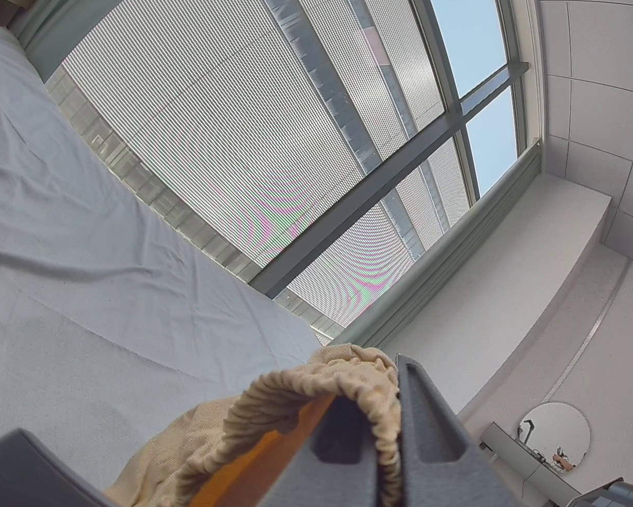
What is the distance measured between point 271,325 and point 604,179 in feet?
9.334

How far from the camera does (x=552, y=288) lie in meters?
1.497

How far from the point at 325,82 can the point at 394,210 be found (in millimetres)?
871

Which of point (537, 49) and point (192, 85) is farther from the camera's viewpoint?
point (537, 49)

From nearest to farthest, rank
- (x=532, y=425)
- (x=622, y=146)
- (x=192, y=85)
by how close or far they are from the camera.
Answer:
(x=192, y=85) → (x=622, y=146) → (x=532, y=425)

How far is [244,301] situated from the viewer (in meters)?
1.122

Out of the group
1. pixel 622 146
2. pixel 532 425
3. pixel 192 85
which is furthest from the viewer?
pixel 532 425

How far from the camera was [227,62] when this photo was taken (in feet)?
3.013

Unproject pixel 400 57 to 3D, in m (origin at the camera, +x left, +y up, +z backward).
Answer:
(-0.411, 1.075, -1.173)

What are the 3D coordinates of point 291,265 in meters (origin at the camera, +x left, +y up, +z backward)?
(0.132, -0.064, -1.447)

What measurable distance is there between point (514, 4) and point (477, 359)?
2.693 m

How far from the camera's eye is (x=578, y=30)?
0.816 meters

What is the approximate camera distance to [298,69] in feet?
3.423

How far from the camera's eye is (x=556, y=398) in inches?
60.45

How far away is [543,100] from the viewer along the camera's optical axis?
4.704 ft

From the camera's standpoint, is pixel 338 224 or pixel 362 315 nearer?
pixel 338 224

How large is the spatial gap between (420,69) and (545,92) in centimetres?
125.2

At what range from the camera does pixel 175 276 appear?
2.636 feet

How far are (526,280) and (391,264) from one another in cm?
110.1

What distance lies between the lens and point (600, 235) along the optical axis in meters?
1.705

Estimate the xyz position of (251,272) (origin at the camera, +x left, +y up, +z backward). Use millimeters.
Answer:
(359, -108, -1500)

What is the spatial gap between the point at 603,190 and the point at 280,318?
9.455ft
